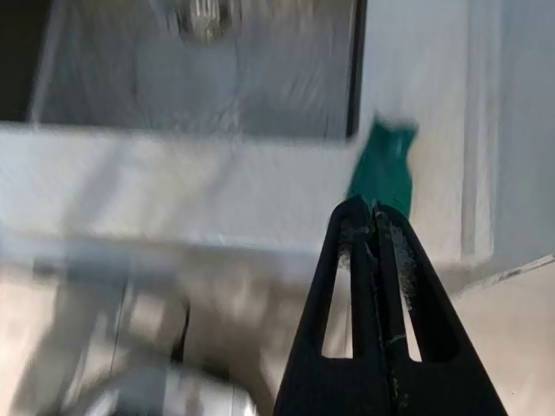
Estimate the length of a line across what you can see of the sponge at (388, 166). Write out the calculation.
Actual size ≈ 5.3 cm
Edge pixels: (357, 161), (409, 170)
Size in pixels = √((409 - 357)² + (170 - 161)²) = 53 px
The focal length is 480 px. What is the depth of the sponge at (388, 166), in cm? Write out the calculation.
Distance from the camera = focal length × actual size / size in pixels = 480 × 5.3 / 53 = 48.0 cm
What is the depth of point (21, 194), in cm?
47.7
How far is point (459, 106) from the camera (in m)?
0.507
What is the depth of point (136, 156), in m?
0.483
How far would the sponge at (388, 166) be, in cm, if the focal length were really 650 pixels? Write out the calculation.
Distance from the camera = focal length × actual size / size in pixels = 650 × 5.3 / 53 = 65.0 cm
